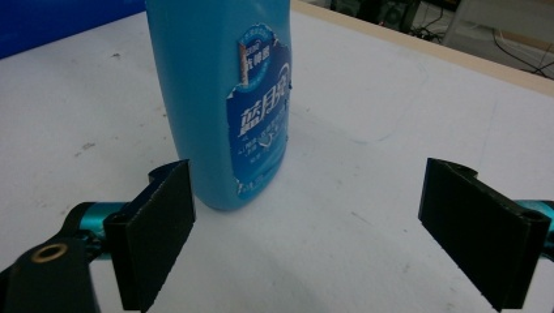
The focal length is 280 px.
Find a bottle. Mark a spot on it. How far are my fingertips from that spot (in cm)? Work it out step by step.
Where the fingertips would meet: pixel (298, 177), depth ≈ 11.2 cm
Bottle: pixel (222, 38), depth ≈ 11.1 cm
Ahead = object depth − fingertip depth = 11.1 − 11.2 = -0.1 cm
Right of the fingertips ≈ -3.0 cm
Down from the fingertips ≈ -5.5 cm
Total distance = √(ahead² + right² + down²) = √((-0.1)² + (-3.0)² + (-5.5)²) = 6.3 cm
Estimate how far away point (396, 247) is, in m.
0.177
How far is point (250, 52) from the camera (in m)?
0.122
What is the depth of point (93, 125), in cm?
24.2
